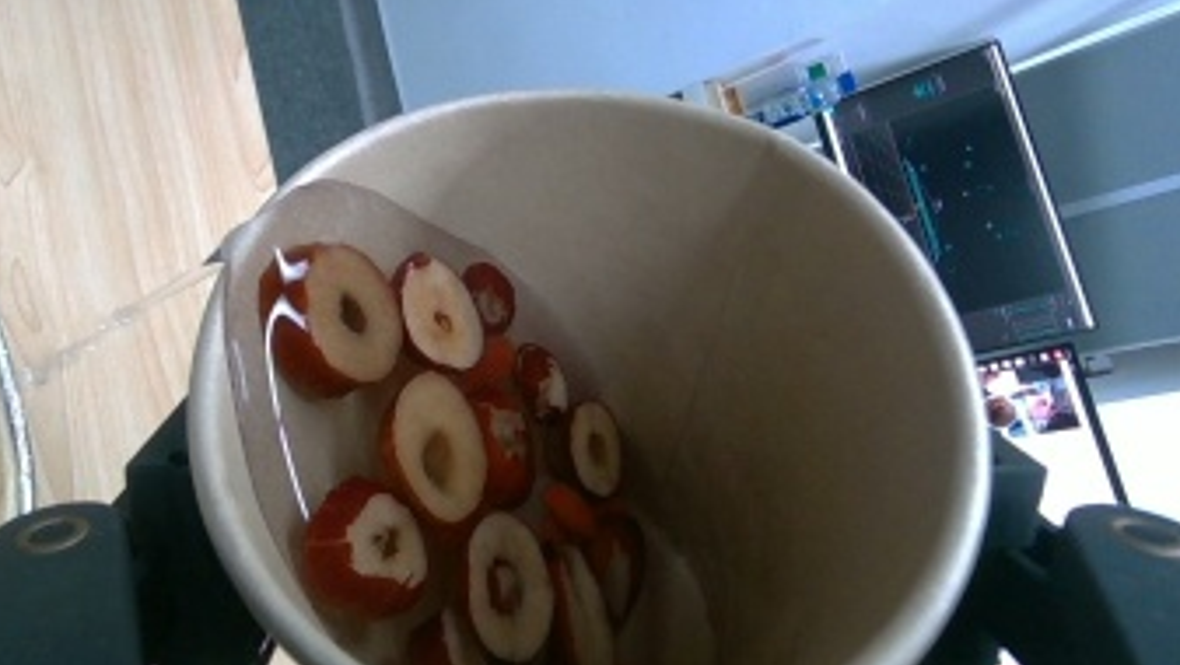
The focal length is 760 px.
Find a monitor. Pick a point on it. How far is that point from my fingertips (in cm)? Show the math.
Where the fingertips would meet: pixel (541, 373), depth ≈ 11.2 cm
Monitor: pixel (971, 194), depth ≈ 150.9 cm
Ahead = object depth − fingertip depth = 150.9 − 11.2 = 139.7 cm
Right of the fingertips ≈ 97.1 cm
Down from the fingertips ≈ -27.5 cm
Straight-line distance = √(ahead² + right² + down²) = √(139.7² + 97.1² + (-27.5)²) = 172.3 cm
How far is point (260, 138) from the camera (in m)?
0.53
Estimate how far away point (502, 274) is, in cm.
11.4
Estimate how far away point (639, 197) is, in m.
0.10
